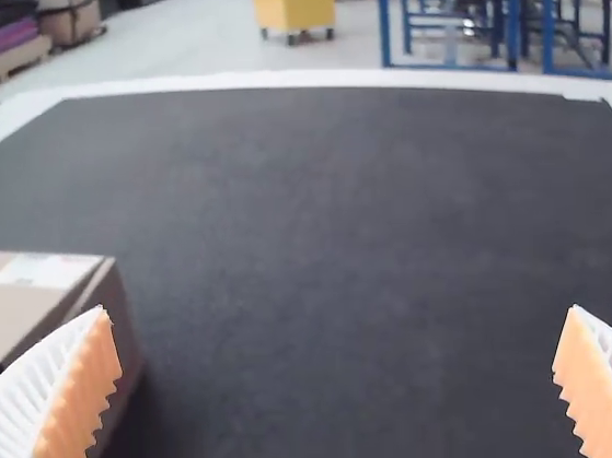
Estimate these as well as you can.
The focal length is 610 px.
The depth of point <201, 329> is forty-three centimetres.
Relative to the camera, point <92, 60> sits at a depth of four hundred forty-nine centimetres.
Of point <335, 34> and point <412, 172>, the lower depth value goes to point <412, 172>.
